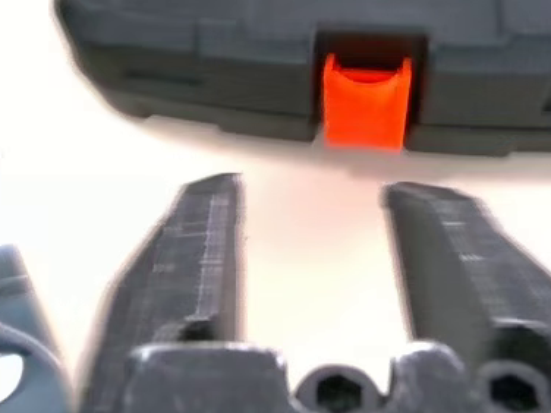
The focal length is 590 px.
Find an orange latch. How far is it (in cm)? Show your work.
Location: (365, 101)
Opposite edges: (323, 99), (407, 104)
Apparent size = sqrt((407 - 323)^2 + (104 - 99)^2) = 84 px
True size ≈ 2.8 cm
Distance from the camera = focal length * true size / apparent size = 590 * 2.8 / 84 = 19.7 cm
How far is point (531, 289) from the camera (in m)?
0.070
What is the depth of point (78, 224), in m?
0.235
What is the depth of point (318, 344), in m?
0.204
